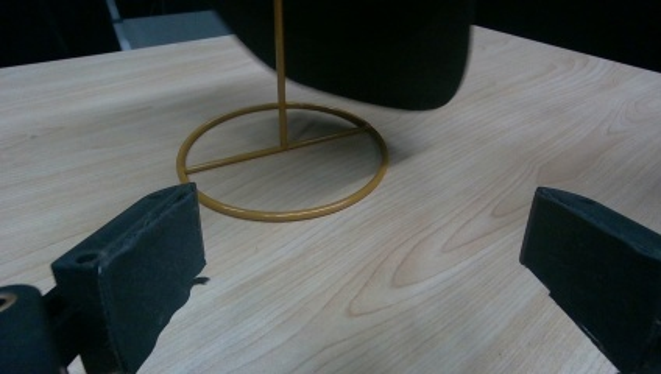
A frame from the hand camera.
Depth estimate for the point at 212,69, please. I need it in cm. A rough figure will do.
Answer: 41
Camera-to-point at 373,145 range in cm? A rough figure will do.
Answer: 28
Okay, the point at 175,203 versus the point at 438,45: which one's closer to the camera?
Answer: point at 175,203
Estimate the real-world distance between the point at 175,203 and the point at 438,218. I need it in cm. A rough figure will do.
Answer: 17
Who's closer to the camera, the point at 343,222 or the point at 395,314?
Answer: point at 395,314
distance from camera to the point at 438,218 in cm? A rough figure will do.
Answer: 21
